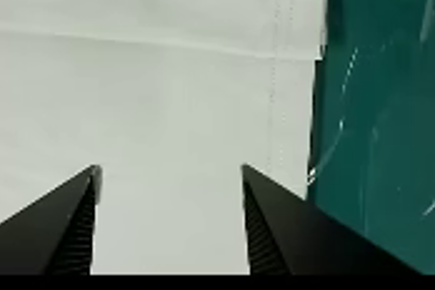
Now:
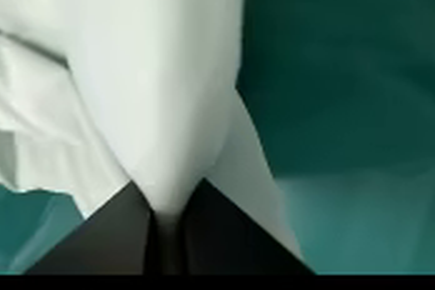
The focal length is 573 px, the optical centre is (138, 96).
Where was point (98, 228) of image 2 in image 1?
on the gripper
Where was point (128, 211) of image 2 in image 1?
on the gripper
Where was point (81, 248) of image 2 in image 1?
on the gripper
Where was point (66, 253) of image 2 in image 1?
on the gripper
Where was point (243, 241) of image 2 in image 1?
on the gripper
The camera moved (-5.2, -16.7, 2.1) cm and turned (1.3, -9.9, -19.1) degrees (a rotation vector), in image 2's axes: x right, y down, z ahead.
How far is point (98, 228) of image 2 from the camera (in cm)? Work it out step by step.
Same point in image 1: it moves with the camera, so can't triangulate
Estimated depth ≈ 12.1 cm
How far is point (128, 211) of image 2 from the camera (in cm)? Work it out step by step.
Same point in image 1: it moves with the camera, so can't triangulate
Estimated depth ≈ 13.2 cm
